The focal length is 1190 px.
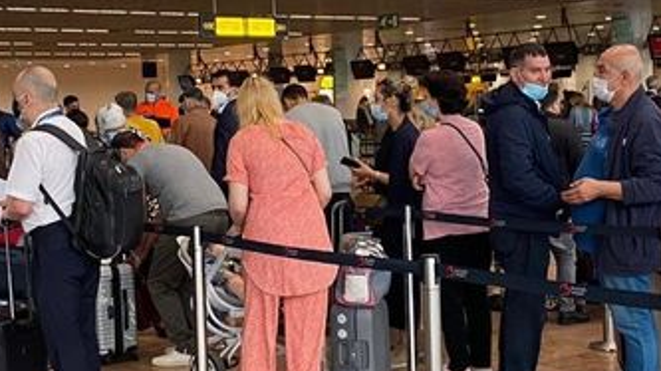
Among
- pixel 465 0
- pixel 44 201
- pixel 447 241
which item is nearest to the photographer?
pixel 44 201

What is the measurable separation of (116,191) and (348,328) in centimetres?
139

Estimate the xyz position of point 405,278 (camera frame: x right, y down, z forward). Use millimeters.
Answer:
(421, 521, 6640)

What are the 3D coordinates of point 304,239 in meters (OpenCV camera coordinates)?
(-0.12, 0.25, 5.55)

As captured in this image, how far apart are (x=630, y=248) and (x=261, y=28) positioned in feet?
55.0

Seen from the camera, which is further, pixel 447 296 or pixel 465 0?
pixel 465 0

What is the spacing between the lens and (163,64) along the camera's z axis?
4475 centimetres

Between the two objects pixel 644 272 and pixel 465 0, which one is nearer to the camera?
pixel 644 272

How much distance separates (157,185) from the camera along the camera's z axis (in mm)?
6974

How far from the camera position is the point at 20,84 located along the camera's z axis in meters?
5.44

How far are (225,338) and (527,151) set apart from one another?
6.33 ft

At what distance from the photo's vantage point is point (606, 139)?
5.77m

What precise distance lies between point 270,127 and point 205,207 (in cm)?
154

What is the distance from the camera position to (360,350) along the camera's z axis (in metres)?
5.89

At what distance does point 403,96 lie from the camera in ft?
25.6

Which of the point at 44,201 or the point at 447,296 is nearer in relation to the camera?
the point at 44,201

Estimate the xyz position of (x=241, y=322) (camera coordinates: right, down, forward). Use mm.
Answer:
(-488, 748, 6485)

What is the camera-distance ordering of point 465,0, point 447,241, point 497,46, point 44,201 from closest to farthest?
1. point 44,201
2. point 447,241
3. point 465,0
4. point 497,46

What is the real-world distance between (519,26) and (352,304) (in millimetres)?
29116

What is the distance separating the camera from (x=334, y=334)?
19.5ft

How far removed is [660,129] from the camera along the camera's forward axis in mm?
5453

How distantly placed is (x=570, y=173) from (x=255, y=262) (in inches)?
143

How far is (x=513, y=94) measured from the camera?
234 inches
